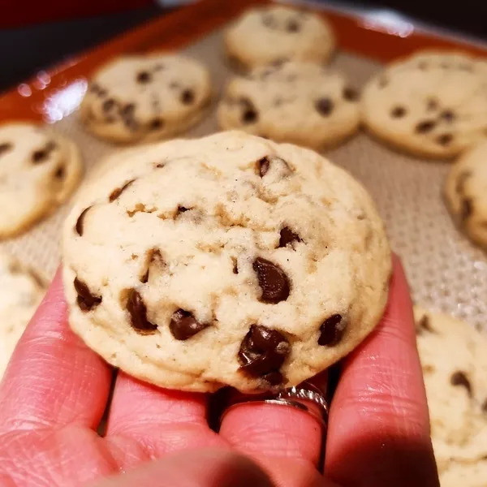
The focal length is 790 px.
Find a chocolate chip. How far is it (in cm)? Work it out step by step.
Pixel: (263, 353)
Edges: (260, 325), (268, 381)
Apparent size = √((268 − 260)² + (381 − 325)²) = 57 px
Real size ≈ 1.1 cm
Depth = focal length × real size / apparent size = 790 × 1.1 / 57 = 15.2 cm
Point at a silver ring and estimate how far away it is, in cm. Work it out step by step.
Pixel: (293, 401)
Edges: (226, 407), (327, 402)
Apparent size = √((327 − 226)² + (407 − 402)²) = 101 px
Real size ≈ 2.1 cm
Depth = focal length × real size / apparent size = 790 × 2.1 / 101 = 16.4 cm
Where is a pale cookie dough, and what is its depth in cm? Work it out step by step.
Pixel: (224, 263)
Edges: (63, 263), (390, 263)
Apparent size = 390 − 63 = 327 px
Real size ≈ 6.5 cm
Depth = focal length × real size / apparent size = 790 × 6.5 / 327 = 15.7 cm
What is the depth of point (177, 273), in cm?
15.5
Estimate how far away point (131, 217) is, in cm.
16.2
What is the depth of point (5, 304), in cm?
19.6
